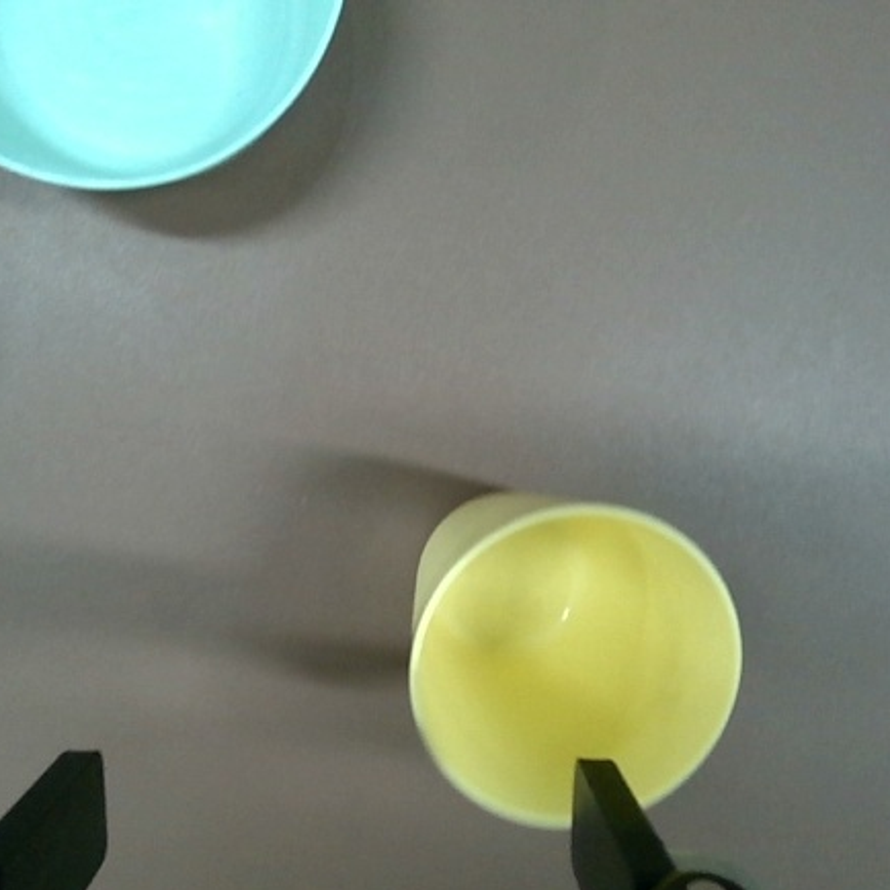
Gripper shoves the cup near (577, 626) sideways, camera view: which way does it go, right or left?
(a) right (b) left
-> a
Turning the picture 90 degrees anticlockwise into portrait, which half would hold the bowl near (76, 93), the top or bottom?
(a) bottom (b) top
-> a
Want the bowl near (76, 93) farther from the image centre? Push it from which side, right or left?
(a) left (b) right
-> b
